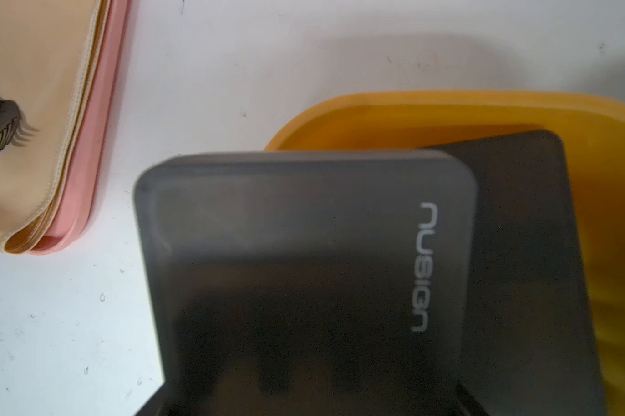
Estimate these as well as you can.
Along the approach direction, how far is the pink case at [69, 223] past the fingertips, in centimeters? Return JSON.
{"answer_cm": 12.0}
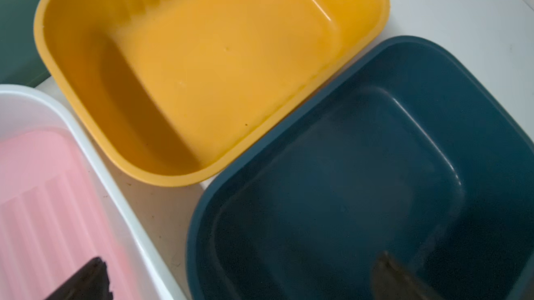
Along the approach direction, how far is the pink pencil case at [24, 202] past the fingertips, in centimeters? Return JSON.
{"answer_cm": 7.2}
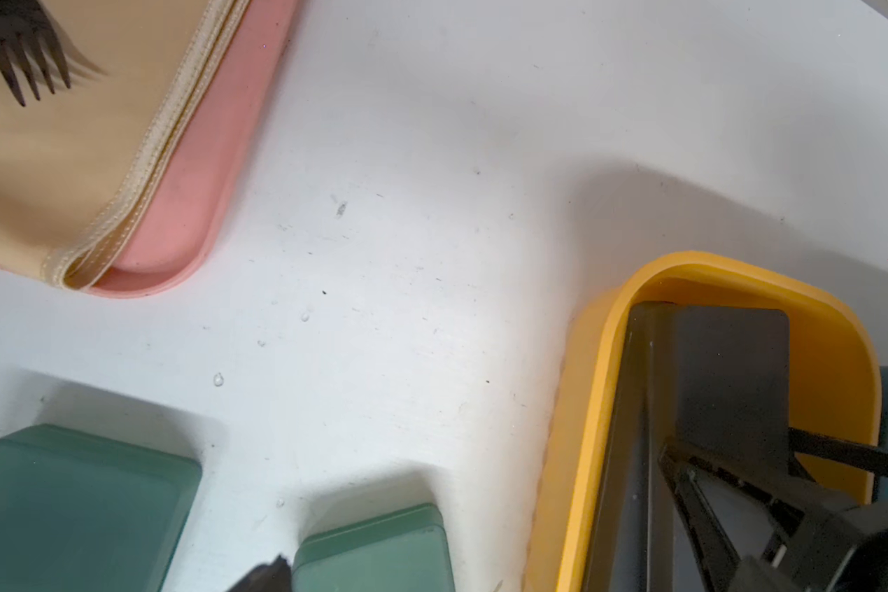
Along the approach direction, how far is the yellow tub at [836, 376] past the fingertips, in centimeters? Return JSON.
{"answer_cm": 12.9}
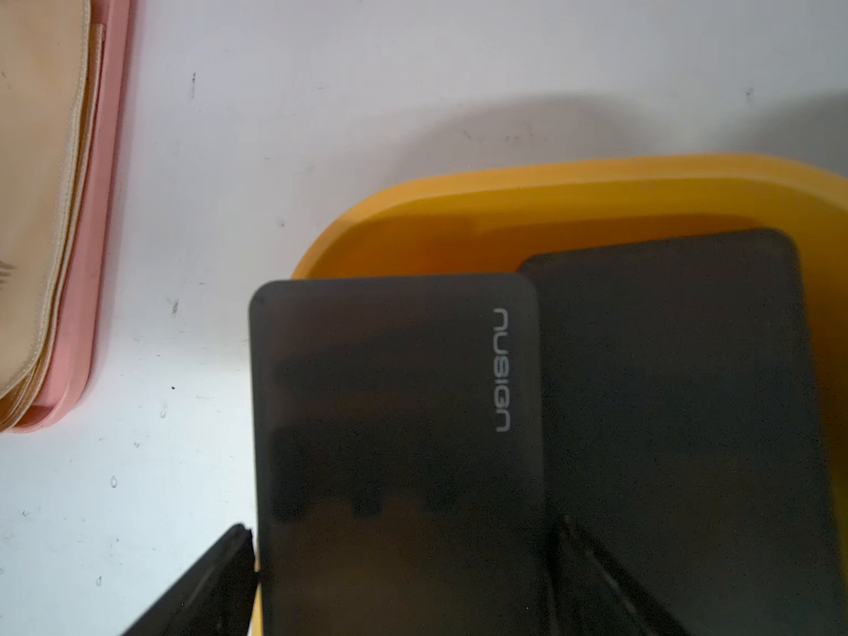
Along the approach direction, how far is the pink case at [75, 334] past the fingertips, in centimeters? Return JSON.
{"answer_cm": 11.0}
